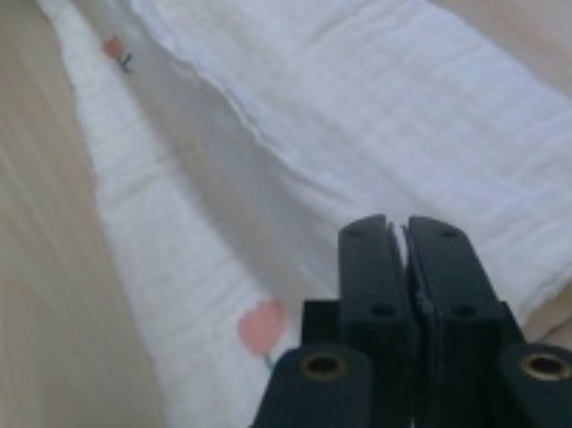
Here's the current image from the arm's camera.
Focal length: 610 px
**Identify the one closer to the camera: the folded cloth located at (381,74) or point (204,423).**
point (204,423)

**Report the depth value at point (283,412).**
63 mm

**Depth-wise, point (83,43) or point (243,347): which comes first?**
point (243,347)

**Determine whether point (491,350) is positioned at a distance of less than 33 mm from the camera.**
no

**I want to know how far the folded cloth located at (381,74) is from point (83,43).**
143 mm

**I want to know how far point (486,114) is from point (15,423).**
155 mm

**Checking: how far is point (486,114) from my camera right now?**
169 mm

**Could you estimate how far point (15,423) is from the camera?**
170 mm

